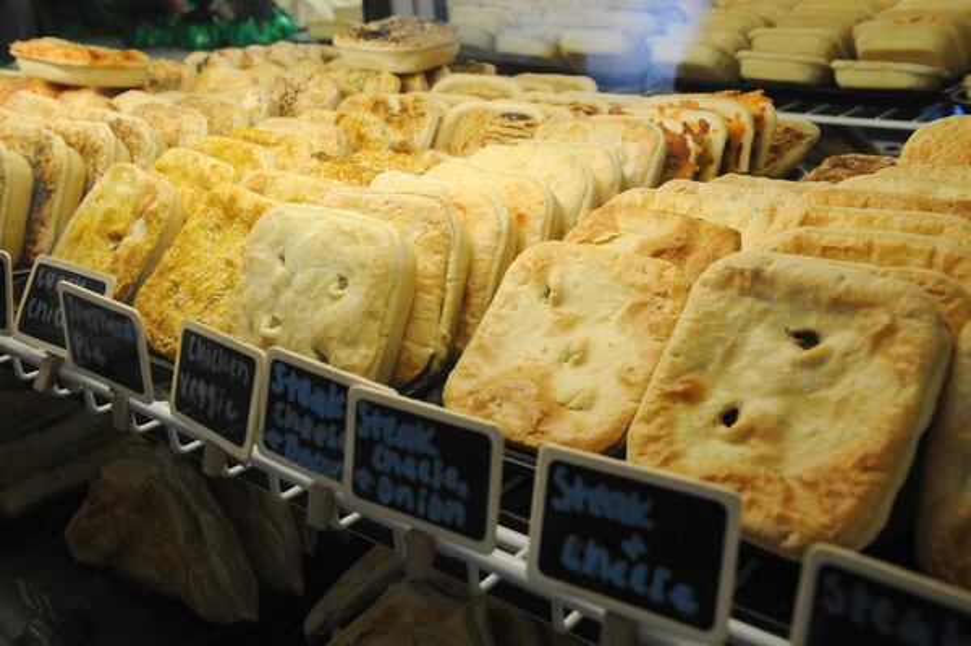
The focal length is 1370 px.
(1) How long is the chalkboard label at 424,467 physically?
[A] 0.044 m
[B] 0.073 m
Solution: B
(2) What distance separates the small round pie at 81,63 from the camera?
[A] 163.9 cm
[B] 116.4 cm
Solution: B
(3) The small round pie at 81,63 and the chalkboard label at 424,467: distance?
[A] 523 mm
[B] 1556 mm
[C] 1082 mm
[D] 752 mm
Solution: D
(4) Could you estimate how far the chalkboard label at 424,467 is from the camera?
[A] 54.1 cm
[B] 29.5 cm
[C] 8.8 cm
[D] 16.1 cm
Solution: A
